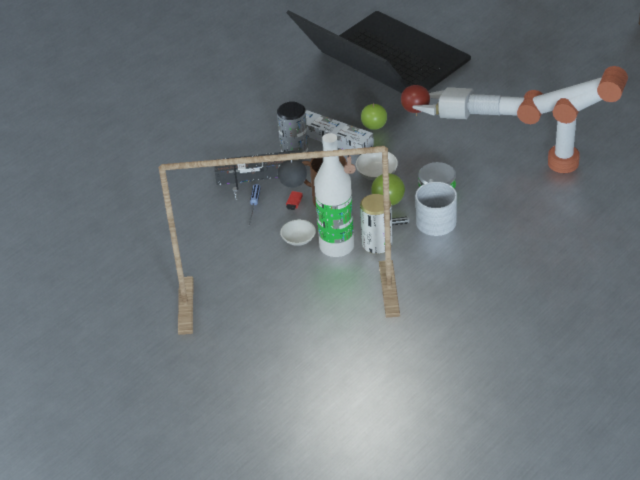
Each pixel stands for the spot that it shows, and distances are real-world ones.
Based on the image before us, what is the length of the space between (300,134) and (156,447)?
34.93 inches

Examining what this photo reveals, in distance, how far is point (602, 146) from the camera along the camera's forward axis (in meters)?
3.26

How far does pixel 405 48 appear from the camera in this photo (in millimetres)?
3563

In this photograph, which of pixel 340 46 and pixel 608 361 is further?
pixel 340 46

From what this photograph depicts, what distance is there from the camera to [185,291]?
9.596 feet

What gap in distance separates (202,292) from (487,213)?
2.152 feet

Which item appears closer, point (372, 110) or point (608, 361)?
point (608, 361)

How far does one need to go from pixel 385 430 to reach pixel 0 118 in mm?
1367

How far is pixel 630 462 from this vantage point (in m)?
2.61

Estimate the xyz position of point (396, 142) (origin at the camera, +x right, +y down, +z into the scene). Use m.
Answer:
(0.180, -0.229, 3.314)

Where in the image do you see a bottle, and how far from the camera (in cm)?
(334,204), 294.0 cm

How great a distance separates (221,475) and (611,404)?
2.489ft

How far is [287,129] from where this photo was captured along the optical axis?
3.23 m

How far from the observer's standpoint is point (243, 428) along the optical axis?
271.6cm

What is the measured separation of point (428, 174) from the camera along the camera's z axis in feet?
10.40

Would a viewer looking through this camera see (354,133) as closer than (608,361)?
No

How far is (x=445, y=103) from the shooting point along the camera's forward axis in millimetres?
3199

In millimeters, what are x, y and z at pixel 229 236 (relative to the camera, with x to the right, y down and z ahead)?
(-200, -8, 3111)
